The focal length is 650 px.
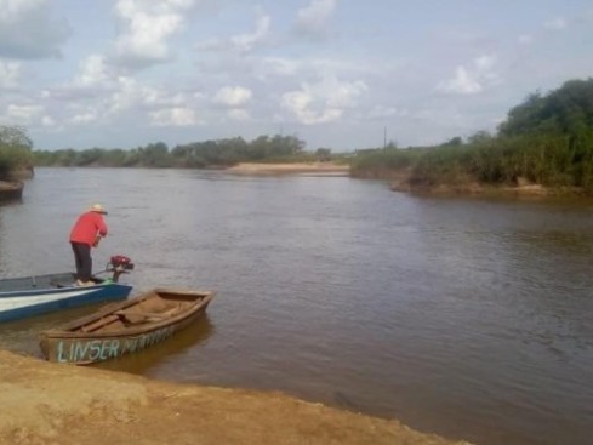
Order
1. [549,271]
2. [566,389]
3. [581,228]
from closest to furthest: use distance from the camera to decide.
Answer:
1. [566,389]
2. [549,271]
3. [581,228]

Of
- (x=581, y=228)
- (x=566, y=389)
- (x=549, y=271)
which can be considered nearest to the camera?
(x=566, y=389)

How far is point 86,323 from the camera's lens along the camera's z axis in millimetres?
9435

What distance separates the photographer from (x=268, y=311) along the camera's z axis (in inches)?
495

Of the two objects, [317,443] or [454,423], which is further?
[454,423]

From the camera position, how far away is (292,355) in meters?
9.85

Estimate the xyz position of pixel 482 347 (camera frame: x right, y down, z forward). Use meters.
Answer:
(2.98, 2.01, 10.50)

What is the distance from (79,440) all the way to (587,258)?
655 inches

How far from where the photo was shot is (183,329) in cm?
1080

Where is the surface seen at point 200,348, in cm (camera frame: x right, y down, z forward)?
(-151, 199, 1017)

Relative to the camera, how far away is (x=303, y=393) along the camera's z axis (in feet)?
27.3

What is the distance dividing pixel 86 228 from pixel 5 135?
6287 cm

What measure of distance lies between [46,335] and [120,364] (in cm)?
125

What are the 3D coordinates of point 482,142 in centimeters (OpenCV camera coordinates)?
(1348, -582, 4745)

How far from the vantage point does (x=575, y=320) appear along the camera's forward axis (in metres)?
12.2

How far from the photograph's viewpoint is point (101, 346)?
892cm

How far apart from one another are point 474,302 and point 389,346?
151 inches

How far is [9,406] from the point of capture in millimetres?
6003

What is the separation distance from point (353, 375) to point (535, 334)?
13.1 ft

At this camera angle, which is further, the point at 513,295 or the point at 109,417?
the point at 513,295

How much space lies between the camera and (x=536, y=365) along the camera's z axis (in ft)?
31.7

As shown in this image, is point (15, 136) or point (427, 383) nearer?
point (427, 383)

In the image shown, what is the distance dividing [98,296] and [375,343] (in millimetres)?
5295
